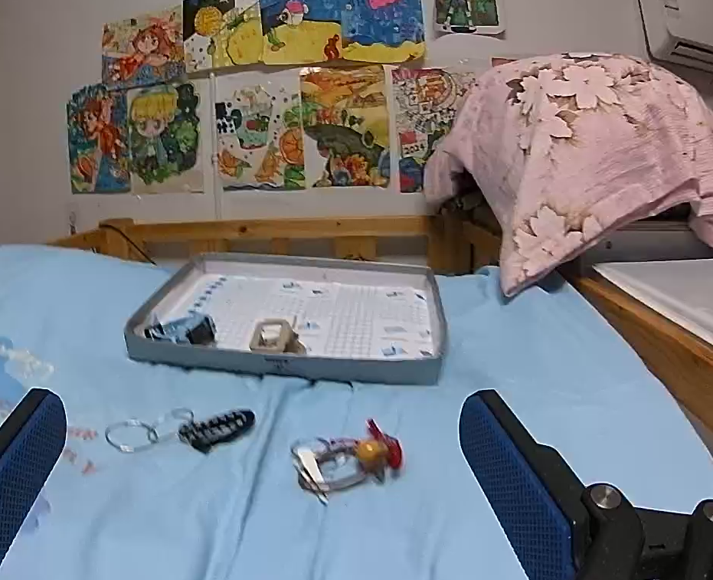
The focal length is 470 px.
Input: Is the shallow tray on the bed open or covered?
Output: Open, with no cover
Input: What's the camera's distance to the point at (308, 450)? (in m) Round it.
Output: ~0.34 meters
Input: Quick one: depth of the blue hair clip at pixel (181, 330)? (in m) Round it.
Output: ~0.48 meters
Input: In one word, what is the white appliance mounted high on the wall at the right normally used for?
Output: Cooling
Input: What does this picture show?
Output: A robot gripper faces a bed with a light blue sheet, where a shallow grey tray holds two small items and two keyring-like objects lie in front of it, with colourful drawings on the wall behind.
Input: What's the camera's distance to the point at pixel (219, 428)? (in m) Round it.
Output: ~0.36 meters
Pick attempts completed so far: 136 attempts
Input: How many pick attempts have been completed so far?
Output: 136 attempts
